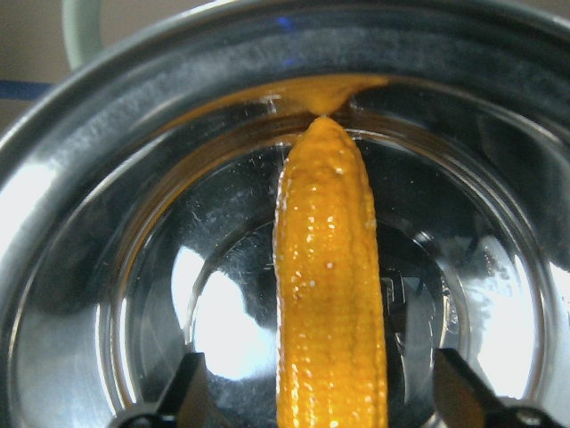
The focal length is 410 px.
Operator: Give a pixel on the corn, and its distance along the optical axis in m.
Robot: column 329, row 267, 0.151 meters
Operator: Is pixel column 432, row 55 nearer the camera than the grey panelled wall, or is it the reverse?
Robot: I can't answer that: there isn't a grey panelled wall in the photo.
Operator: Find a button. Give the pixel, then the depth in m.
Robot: I don't see any button in this image.
